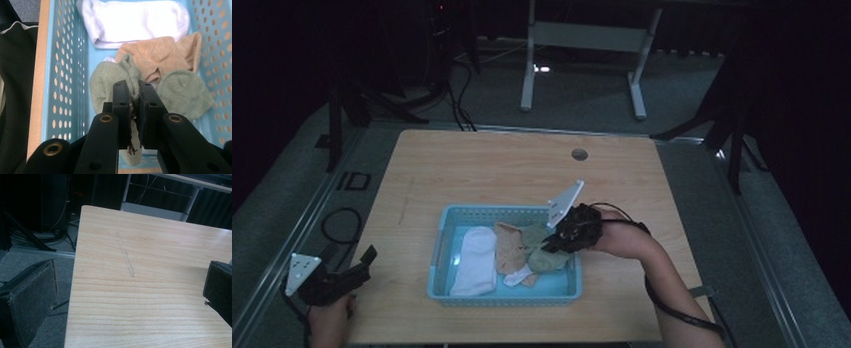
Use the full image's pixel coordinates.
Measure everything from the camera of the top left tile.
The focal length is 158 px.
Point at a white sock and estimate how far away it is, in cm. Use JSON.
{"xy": [132, 19], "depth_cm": 25.4}
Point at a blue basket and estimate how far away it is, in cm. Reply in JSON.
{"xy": [60, 72], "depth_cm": 18.5}
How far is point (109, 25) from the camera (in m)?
0.250
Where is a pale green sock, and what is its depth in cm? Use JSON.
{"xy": [107, 85], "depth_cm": 11.1}
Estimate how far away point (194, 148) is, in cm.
5.4
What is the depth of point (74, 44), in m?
0.248
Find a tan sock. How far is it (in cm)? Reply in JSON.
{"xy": [159, 54], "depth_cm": 22.0}
